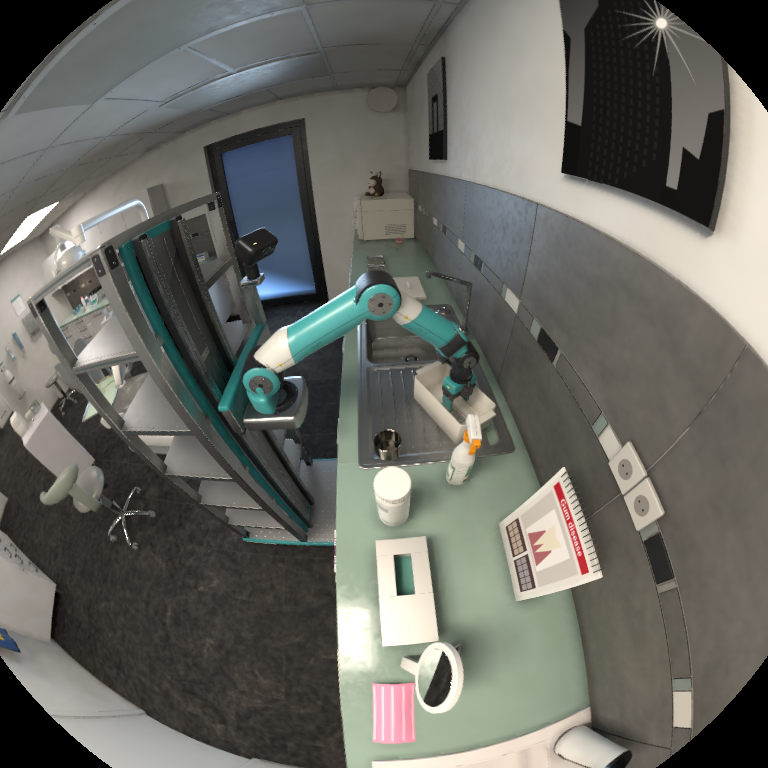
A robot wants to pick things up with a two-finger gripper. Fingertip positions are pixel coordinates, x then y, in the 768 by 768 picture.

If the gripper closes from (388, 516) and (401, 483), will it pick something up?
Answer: No

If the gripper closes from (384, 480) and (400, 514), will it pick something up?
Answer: No

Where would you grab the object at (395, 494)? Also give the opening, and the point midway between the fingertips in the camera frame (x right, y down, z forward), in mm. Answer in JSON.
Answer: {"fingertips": [[372, 493], [413, 491]], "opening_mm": 90, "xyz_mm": [19, 240, 595]}

